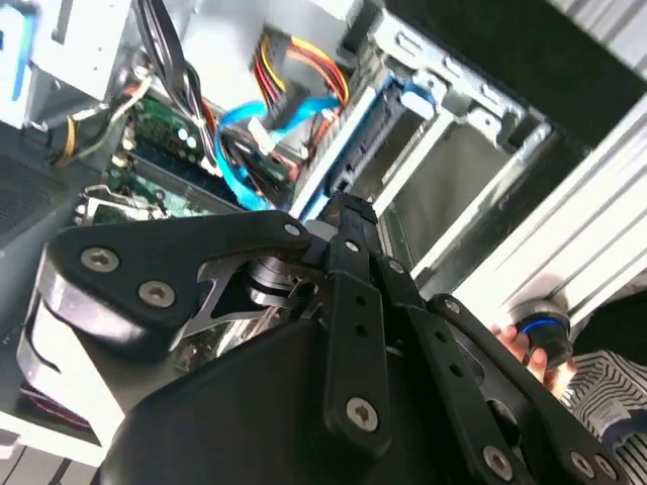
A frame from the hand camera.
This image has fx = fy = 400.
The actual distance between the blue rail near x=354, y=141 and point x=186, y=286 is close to 16.3 cm.
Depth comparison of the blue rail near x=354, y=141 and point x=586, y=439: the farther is the blue rail near x=354, y=141.
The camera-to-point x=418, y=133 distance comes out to 21.1 cm.
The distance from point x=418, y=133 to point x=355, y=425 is 17.8 cm.
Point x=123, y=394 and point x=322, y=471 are 3.4 cm apart.
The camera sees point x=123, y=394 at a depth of 6.4 cm.
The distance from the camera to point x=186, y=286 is 7.6 cm.
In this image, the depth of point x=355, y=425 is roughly 6.1 cm.
